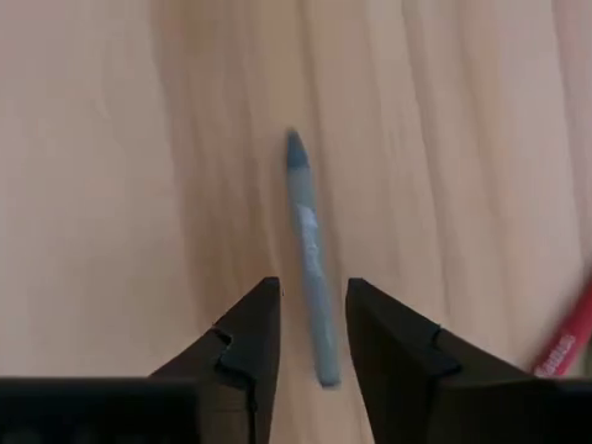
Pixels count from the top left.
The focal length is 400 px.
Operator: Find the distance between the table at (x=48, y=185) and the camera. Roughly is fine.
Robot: Looks like 13 cm.
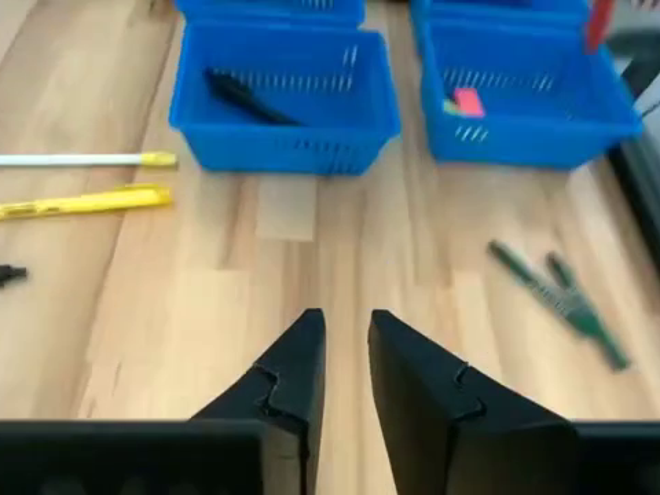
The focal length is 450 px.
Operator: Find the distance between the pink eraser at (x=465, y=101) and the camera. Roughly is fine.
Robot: Looks like 40 cm.
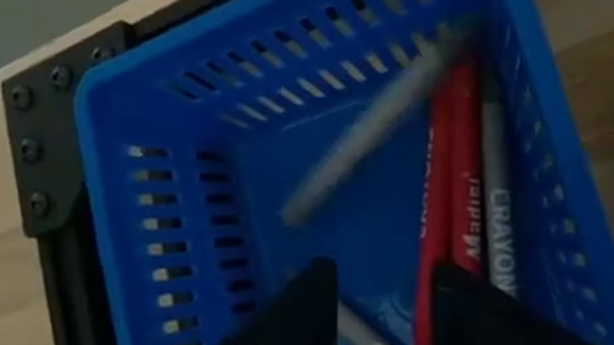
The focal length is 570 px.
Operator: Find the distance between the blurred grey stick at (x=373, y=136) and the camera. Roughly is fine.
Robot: Looks like 16 cm.
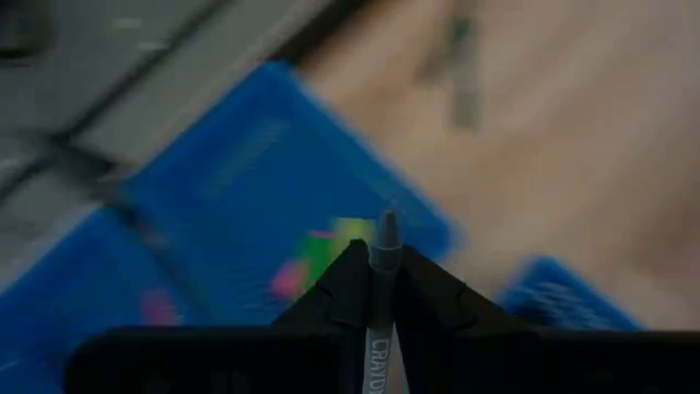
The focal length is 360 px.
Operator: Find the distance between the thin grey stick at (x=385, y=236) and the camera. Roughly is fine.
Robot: Looks like 9 cm.
